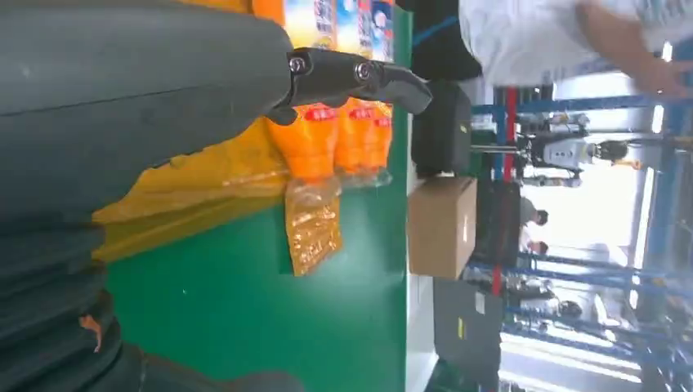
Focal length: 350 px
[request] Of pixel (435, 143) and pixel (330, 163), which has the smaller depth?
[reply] pixel (330, 163)
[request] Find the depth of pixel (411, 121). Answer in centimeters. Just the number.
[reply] 84.8
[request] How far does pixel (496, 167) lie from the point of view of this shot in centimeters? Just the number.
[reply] 236.6
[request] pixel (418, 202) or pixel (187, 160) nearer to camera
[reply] pixel (187, 160)
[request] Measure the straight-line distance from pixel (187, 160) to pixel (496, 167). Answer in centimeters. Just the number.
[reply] 235.5
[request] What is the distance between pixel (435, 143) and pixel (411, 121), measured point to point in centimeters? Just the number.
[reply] 8.0
